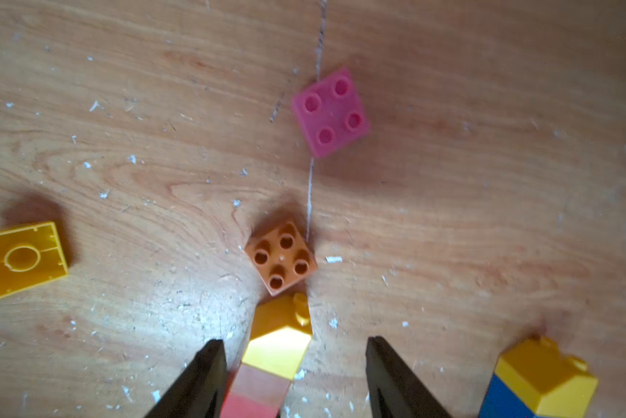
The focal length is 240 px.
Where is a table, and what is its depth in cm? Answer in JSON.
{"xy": [106, 112], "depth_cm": 14.0}
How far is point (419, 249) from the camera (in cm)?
16.2
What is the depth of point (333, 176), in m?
0.15
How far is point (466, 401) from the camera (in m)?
0.18
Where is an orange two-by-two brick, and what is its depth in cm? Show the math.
Pixel: (280, 259)
Edge pixels: (266, 230), (296, 283)
Apparent span = √((296 − 266)² + (283 − 230)²) = 61 px
Actual span ≈ 3.4 cm
Depth = focal length × actual span / apparent span = 240 × 3.4 / 61 = 13.4 cm
